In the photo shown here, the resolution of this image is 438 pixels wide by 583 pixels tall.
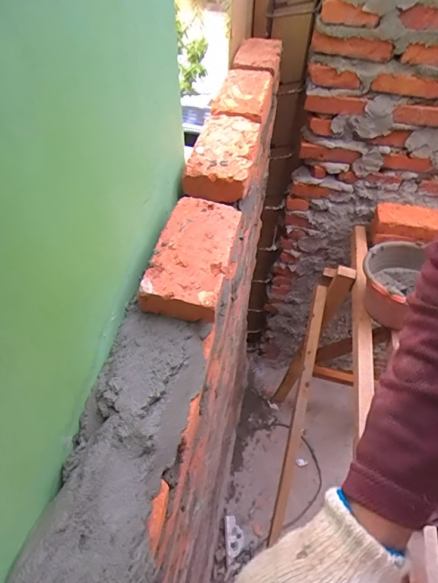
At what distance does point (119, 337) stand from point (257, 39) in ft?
2.917

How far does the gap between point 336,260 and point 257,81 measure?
2.875 ft

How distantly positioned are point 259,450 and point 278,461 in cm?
10.9

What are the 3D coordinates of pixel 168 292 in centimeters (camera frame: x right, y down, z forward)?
(-6.2, 0.2, 46.9)

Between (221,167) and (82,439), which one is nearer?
(82,439)

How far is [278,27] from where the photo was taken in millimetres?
983

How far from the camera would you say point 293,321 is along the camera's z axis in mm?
1937

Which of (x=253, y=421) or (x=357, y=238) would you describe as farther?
(x=253, y=421)

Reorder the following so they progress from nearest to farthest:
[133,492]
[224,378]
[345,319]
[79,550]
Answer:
[79,550]
[133,492]
[345,319]
[224,378]

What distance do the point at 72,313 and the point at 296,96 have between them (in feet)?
2.994

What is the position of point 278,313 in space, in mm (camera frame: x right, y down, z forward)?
(301, 109, 1929)

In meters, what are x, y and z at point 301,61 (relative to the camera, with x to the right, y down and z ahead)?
(0.232, -0.644, 1.077)

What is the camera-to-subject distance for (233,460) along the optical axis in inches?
77.97

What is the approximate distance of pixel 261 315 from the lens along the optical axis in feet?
6.539

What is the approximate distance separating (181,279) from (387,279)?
0.837 metres

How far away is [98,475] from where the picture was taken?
0.371 m

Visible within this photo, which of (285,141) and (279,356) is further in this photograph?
(279,356)

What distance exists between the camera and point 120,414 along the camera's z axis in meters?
0.413

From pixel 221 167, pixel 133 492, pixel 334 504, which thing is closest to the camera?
pixel 334 504

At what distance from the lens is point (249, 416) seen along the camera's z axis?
2121 mm

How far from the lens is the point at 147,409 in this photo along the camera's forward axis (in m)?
0.427

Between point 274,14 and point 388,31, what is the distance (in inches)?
11.13

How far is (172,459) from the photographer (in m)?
0.425
